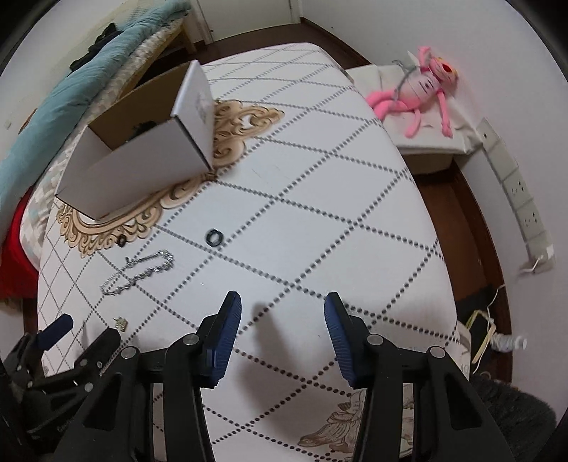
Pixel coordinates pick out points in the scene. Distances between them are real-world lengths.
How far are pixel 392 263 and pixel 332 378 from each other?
0.287 feet

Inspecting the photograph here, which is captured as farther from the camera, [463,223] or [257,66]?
[463,223]

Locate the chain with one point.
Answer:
[138, 272]

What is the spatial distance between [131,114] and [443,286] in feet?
1.21

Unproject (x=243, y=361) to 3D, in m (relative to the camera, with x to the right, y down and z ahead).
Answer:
(-0.026, 0.081, 0.131)

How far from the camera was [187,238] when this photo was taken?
0.17 m

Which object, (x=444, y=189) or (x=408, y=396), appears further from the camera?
(x=444, y=189)

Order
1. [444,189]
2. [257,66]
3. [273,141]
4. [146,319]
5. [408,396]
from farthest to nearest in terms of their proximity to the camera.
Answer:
[444,189], [257,66], [273,141], [146,319], [408,396]

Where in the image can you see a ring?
[214,236]

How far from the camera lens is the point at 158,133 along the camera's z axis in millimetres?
128

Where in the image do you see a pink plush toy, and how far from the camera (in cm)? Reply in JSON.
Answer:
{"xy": [422, 89], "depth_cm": 42.7}

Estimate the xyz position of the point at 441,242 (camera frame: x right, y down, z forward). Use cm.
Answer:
(49.2, 0.2, 54.9)

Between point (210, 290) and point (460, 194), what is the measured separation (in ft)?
2.61

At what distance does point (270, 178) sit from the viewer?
0.17m

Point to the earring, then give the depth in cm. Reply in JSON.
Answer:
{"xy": [121, 323], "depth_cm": 15.1}

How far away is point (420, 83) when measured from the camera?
421 mm

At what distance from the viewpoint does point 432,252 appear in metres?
0.13

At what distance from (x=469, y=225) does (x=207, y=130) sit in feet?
2.59

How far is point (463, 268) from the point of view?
0.51m

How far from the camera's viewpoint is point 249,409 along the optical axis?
0.389 ft

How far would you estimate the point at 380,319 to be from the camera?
0.419 ft
